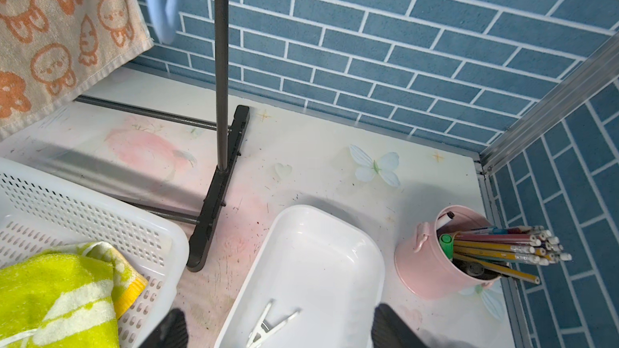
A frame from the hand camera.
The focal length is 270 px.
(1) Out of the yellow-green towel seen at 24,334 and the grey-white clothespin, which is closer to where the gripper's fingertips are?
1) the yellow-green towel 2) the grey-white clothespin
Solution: 2
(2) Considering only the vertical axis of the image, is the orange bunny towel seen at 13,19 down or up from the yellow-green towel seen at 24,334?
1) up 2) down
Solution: 1
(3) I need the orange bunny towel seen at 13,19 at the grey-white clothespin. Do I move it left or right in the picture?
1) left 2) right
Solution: 2
